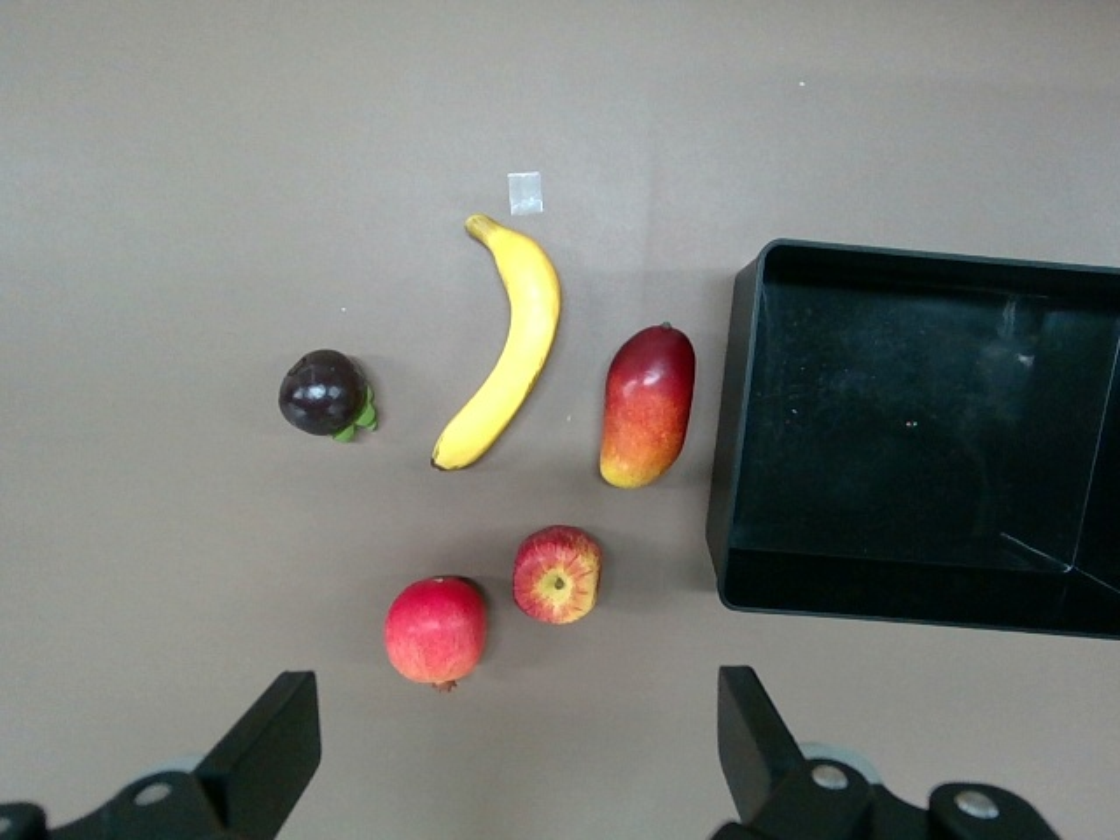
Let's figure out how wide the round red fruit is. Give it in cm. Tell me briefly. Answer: About 7.5 cm across.
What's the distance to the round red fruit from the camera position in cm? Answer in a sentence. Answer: It's roughly 48.9 cm from the lens.
